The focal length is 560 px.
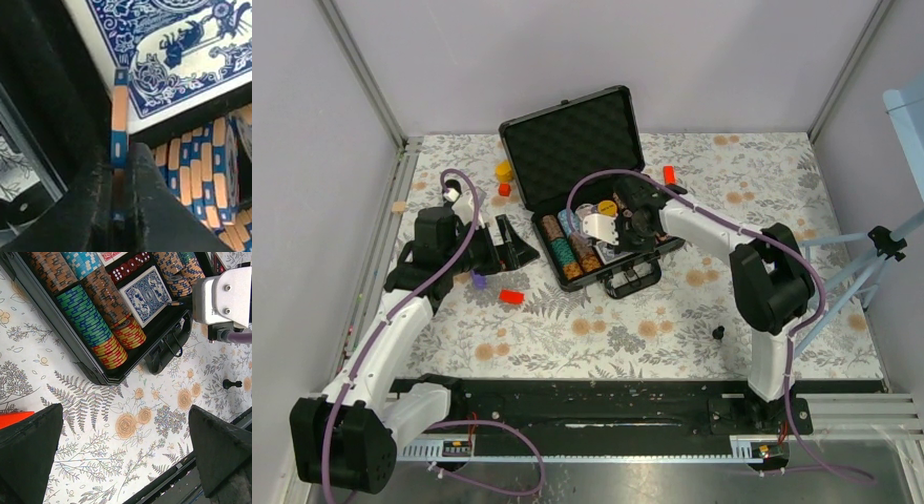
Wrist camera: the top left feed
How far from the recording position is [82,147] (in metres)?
0.15

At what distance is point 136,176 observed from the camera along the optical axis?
114mm

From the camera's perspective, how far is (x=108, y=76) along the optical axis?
16.0 centimetres

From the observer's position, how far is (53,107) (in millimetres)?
145

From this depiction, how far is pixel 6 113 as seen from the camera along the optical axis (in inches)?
5.12

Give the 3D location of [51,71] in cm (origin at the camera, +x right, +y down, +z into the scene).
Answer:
(-1.9, -1.4, 14.1)

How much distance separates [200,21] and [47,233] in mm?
90

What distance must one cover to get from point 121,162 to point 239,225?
0.311ft

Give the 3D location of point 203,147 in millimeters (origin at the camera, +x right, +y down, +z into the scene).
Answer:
(25, 6, 178)

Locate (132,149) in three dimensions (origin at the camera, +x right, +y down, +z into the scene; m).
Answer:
(0.002, 0.006, 0.137)

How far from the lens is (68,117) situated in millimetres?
150

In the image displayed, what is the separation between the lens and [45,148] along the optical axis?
0.469 feet

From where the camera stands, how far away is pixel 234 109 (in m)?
0.18

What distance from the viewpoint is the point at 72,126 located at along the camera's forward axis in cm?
15.2

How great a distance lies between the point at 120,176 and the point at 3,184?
0.330 feet
